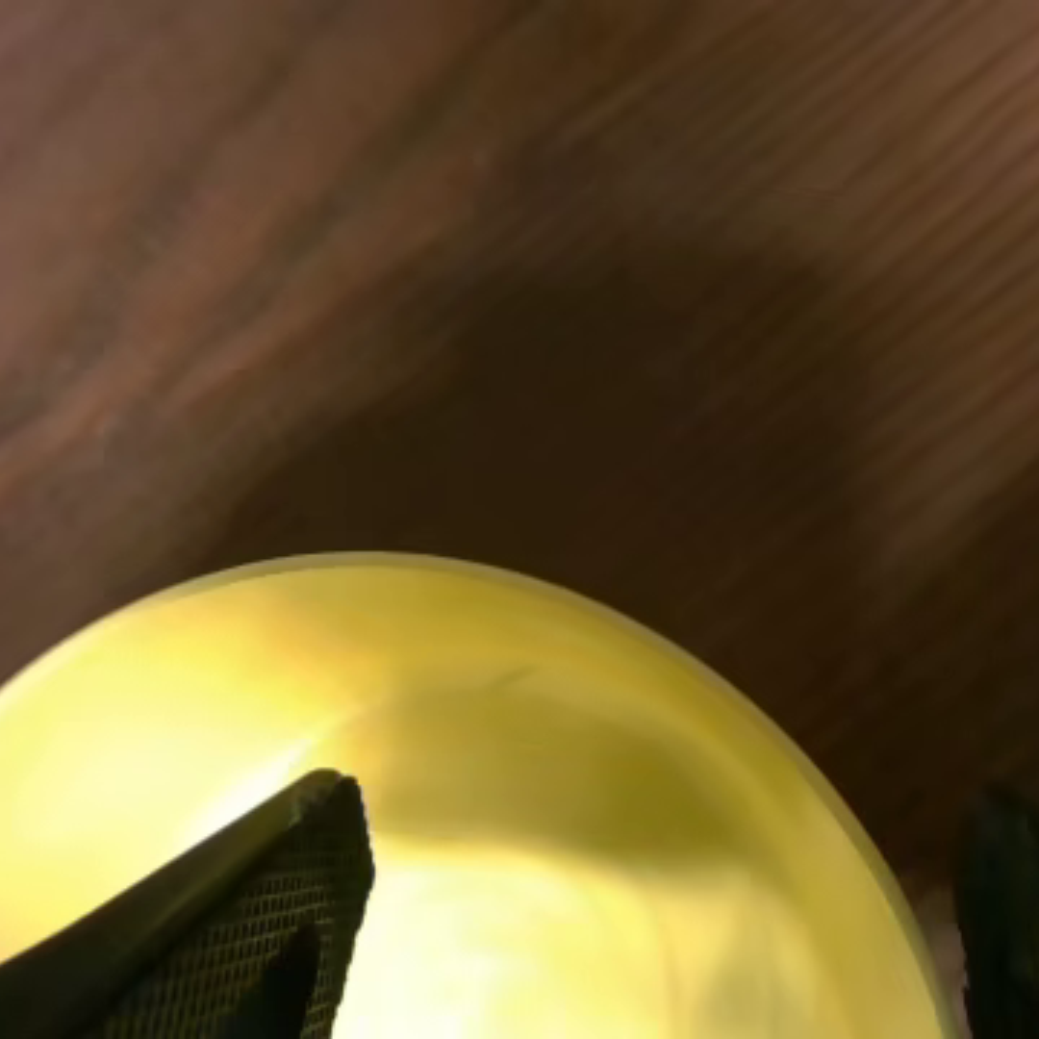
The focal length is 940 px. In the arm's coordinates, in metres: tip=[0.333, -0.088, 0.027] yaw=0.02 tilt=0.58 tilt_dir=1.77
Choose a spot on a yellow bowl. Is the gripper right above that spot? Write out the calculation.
Yellow bowl: at (636, 890)
Going straight down, the gripper lands at: (678, 803)
Error right in the image: about -0.006 m
Error up in the image: about -0.012 m
Image right, in the arm's axes = (cos(yaw), sin(yaw)) = (cos(0.02), sin(0.02)) = (1.000, 0.020)
Image up, in the arm's axes = (-sin(yaw), cos(yaw)) = (-0.020, 1.000)
Move = error right * image right + error up * image up = -0.006 * (1.000, 0.020) + (-0.012) * (-0.020, 1.000) = (-0.006, -0.012) m
Goal = tip + move = (0.333, -0.088) + (-0.006, -0.012) = (0.327, -0.100) m
Length of the move = sqrt((-0.006)^2 + (-0.012)^2) = 0.013 m
Lined up (within 0.02 m)? 0.013 < 0.02, so yes
